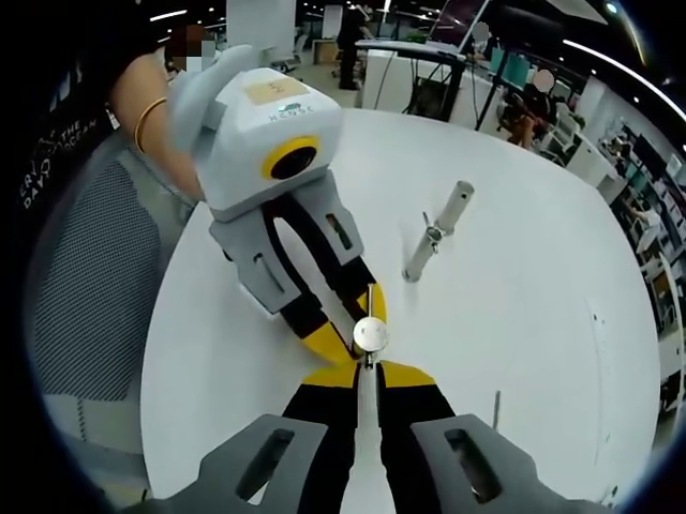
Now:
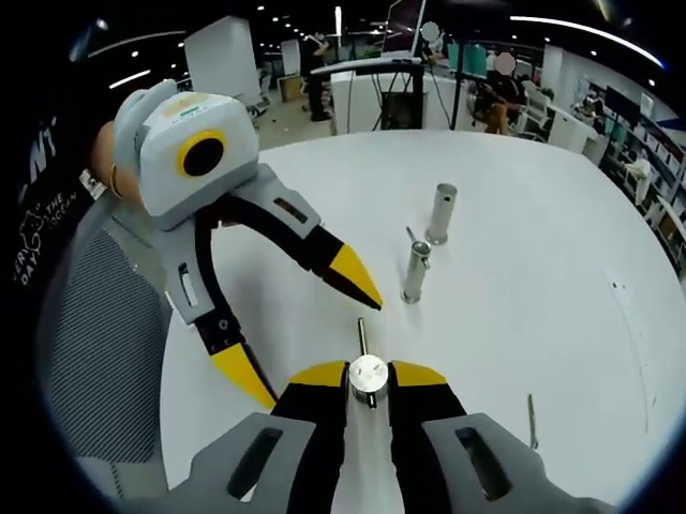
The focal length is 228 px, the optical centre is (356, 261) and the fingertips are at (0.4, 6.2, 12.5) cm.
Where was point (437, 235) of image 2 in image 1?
[446, 226]
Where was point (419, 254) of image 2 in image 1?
[432, 239]
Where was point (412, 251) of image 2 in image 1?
[425, 234]
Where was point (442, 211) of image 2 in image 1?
[456, 206]
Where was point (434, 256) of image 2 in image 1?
[443, 244]
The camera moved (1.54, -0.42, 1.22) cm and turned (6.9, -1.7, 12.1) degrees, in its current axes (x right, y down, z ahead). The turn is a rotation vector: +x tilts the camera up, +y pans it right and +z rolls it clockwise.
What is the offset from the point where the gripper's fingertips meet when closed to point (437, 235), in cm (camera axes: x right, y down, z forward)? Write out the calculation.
In image 1: (446, 226)
Lens distortion: small
Corrected for the turn = (446, 226) rotated by (-6.9, 1.7, -12.1) degrees = (446, 235)
Shift in x = 446 - 437 = 9 px, too small to triangulate
Estimated depth ~ 22.4 cm
Right of the camera ~ 8.4 cm
Down from the camera ~ -2.7 cm
From the fingertips = (right, down, depth) - fingertips = (8.4, -2.7, 22.4) - (0.4, 6.2, 12.5) = (8.0, -8.9, 9.9) cm
Between the fingers? no
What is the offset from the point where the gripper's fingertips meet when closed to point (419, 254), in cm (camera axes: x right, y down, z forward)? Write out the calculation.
In image 1: (432, 239)
Lens distortion: too large to triangulate
Estimated depth ~ 14.5 cm
Right of the camera = (x - centre x) * depth / focal length = (419 - 356) * 14.5 / 228 = 4.0 cm
Down from the camera = (y - centre y) * depth / focal length = (254 - 261) * 14.5 / 228 = -0.4 cm
From the fingertips = (right, down, depth) - fingertips = (4.0, -0.4, 14.5) - (0.4, 6.2, 12.5) = (3.6, -6.6, 2.0) cm
Between the fingers? no
